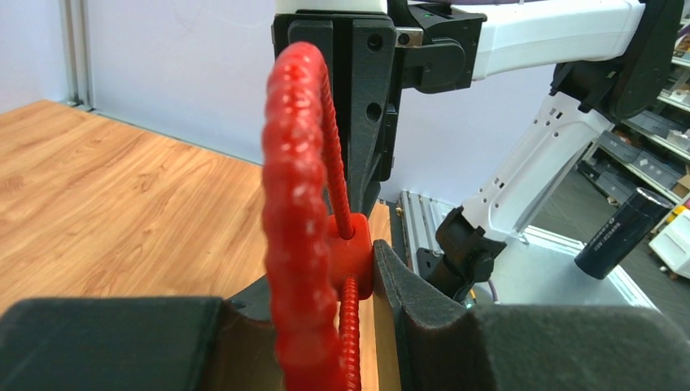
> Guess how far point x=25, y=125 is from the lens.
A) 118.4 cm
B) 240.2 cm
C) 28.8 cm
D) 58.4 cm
D)
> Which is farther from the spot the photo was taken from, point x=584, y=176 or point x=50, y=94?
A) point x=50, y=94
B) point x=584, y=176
B)
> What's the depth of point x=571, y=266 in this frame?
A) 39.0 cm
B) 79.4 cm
B)
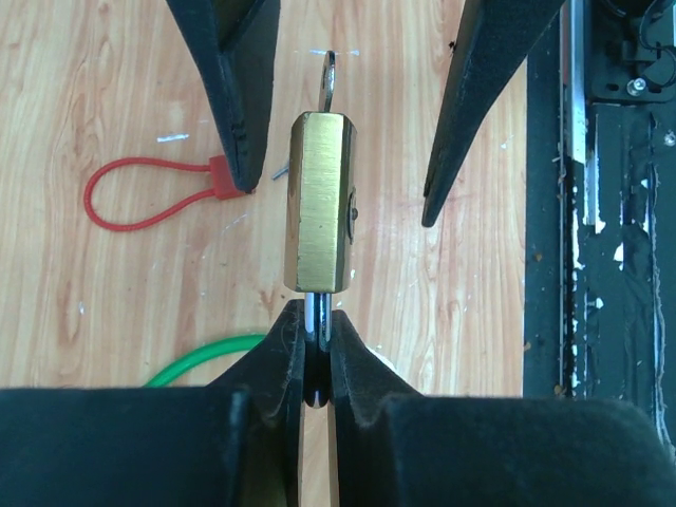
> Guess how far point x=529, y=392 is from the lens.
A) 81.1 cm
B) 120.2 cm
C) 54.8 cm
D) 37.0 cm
D)
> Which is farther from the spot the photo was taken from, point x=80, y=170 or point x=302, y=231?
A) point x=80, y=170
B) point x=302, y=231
A)
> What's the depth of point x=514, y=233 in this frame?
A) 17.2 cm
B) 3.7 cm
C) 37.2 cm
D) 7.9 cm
C)
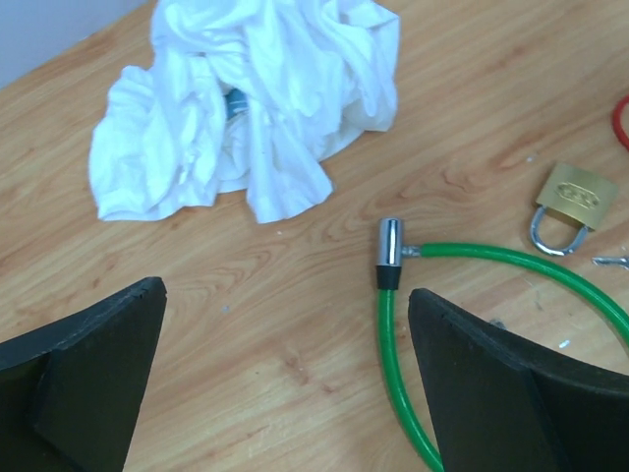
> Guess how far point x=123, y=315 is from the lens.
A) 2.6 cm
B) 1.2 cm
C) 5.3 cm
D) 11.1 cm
D)
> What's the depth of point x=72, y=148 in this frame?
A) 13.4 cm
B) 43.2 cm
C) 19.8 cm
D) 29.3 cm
B)
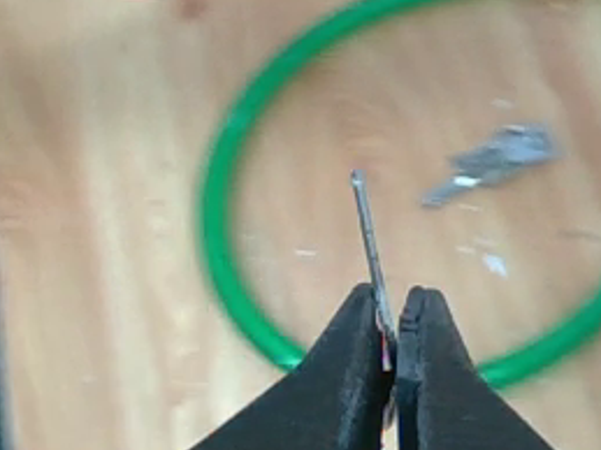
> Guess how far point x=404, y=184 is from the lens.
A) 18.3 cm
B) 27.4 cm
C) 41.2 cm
C)
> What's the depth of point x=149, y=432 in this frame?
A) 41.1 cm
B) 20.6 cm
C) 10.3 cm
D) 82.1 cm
A)
